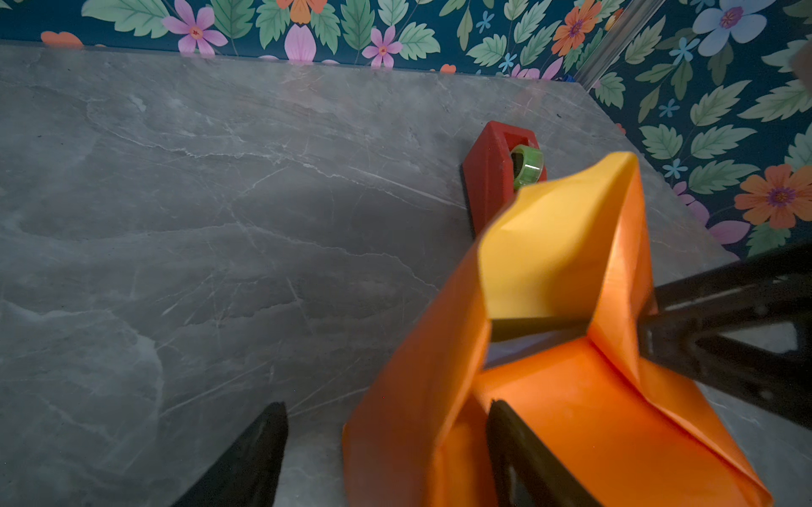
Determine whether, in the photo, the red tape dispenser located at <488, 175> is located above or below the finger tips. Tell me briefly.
In the photo, the red tape dispenser located at <488, 175> is above the finger tips.
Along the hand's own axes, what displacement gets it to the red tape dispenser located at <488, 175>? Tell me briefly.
You'd move 4 in right, 1 in up and 9 in forward.
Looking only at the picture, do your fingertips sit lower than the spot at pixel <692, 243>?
Yes.
